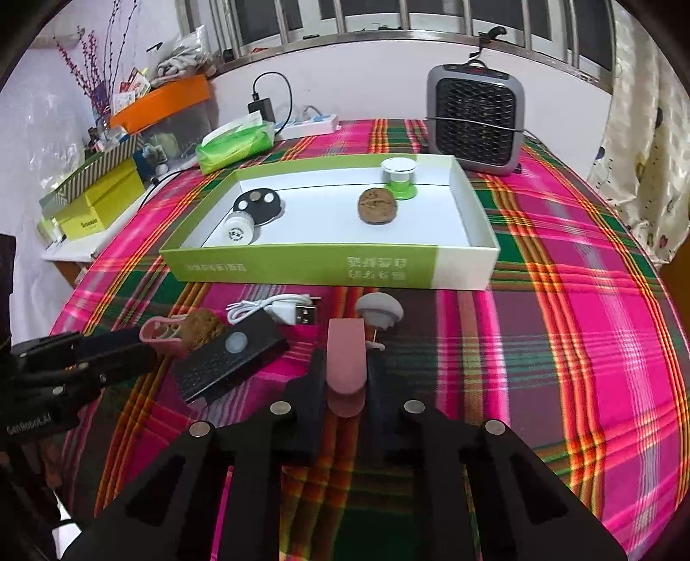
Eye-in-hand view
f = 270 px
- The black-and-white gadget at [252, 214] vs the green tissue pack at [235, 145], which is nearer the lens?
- The black-and-white gadget
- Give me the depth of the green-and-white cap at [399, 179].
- 0.224 meters
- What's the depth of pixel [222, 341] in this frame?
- 0.129 meters
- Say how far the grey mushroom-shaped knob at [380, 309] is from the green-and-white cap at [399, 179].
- 0.144 meters
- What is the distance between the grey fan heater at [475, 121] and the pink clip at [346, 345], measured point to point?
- 0.277 meters
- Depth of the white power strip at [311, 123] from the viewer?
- 0.424 meters
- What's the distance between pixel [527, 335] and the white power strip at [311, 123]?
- 0.478 meters
